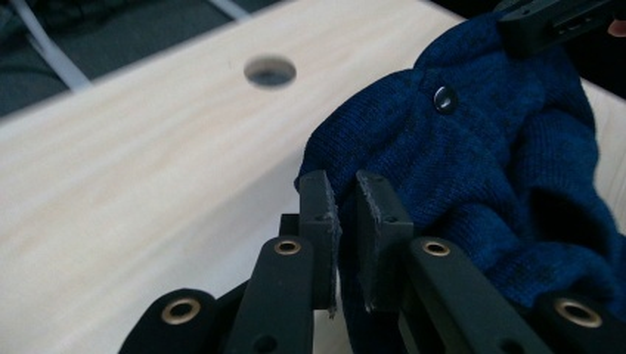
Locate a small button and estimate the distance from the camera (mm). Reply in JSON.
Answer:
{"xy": [445, 99], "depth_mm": 123}

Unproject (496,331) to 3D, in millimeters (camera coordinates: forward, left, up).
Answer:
(47, -27, -23)

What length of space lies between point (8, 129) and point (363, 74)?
29.9 centimetres

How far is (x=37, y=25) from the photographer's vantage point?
115.6 centimetres

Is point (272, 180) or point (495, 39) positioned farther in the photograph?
point (272, 180)

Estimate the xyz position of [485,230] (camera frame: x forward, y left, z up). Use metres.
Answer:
(0.097, -0.052, -0.016)

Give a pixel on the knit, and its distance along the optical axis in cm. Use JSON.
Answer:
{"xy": [489, 168], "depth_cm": 11.2}

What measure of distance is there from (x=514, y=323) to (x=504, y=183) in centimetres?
7.7

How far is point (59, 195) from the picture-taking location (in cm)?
21.5

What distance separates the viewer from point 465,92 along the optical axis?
5.85 inches

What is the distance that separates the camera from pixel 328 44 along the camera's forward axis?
0.34 m

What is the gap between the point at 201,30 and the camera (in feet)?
4.75

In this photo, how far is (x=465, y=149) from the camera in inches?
4.52

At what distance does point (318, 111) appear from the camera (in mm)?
283

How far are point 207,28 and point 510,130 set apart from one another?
1.57 m

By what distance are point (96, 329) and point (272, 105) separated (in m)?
0.20

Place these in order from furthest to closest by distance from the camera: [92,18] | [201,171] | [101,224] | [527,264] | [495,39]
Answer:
1. [92,18]
2. [201,171]
3. [101,224]
4. [495,39]
5. [527,264]

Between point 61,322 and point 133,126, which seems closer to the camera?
point 61,322

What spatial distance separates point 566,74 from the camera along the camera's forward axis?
0.551 ft
